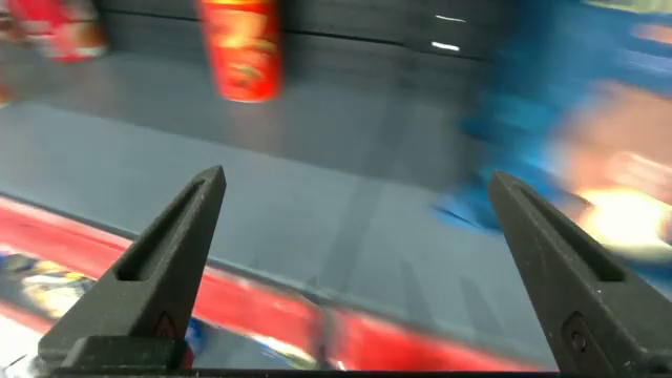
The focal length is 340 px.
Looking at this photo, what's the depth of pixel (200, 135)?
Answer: I'd say 13.4 inches.
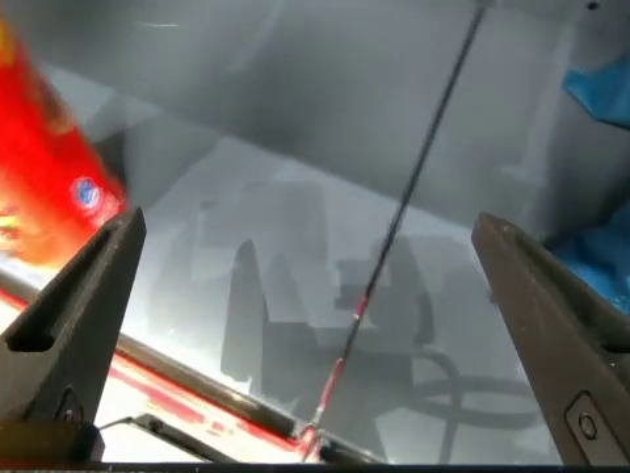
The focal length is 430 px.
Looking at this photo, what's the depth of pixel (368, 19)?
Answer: I'd say 11.4 inches.
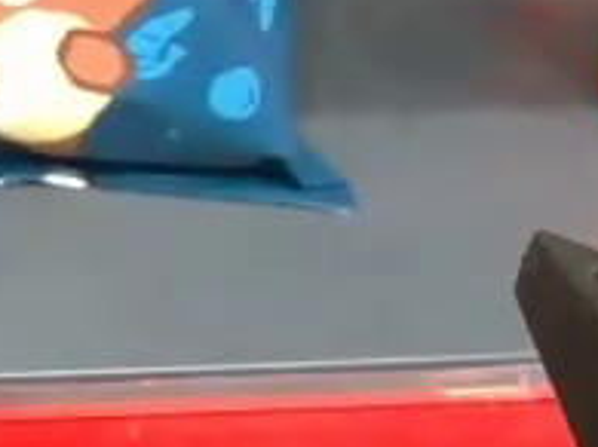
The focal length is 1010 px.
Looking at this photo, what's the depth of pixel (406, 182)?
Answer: I'd say 13.3 inches.
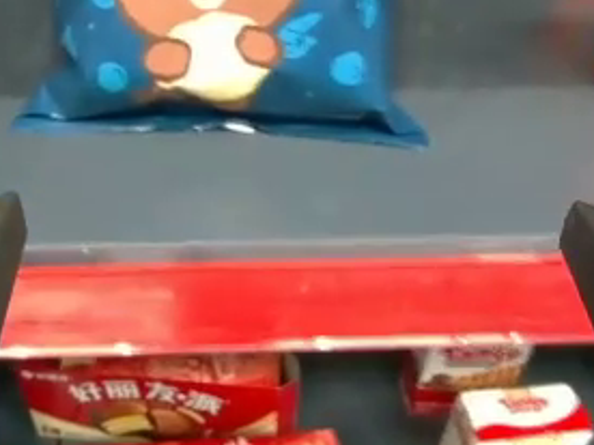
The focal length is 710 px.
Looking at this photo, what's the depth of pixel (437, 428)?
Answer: I'd say 26.1 inches.
